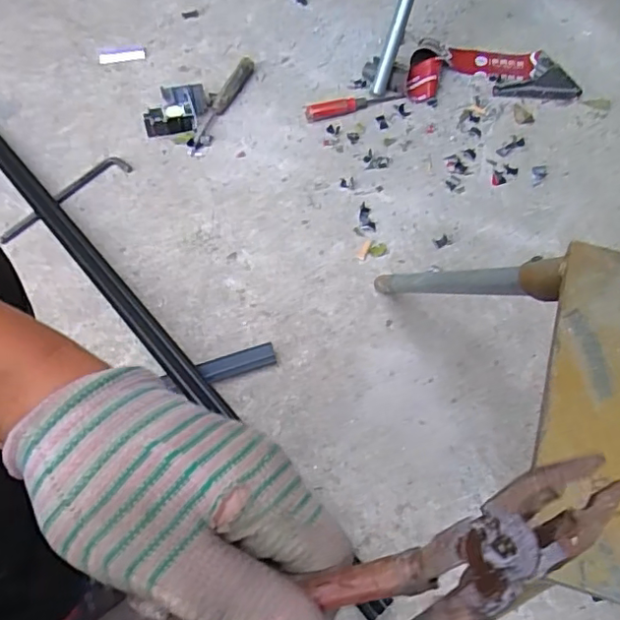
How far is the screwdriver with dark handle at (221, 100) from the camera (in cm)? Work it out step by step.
Edges: (253, 61), (189, 153)
Real size: about 19.2 cm
Apparent size = sqrt((253 - 189)^2 + (153 - 61)^2) = 112 px
Focal length: about 570 px
Distance from the camera = focal length * real size / apparent size = 570 * 19.2 / 112 = 97.7 cm
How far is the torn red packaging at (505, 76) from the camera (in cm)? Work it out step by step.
Edges: (405, 88), (580, 86)
Real size: about 31.5 cm
Apparent size = sqrt((580 - 405)^2 + (88 - 86)^2) = 175 px
Distance from the camera = focal length * real size / apparent size = 570 * 31.5 / 175 = 102.6 cm
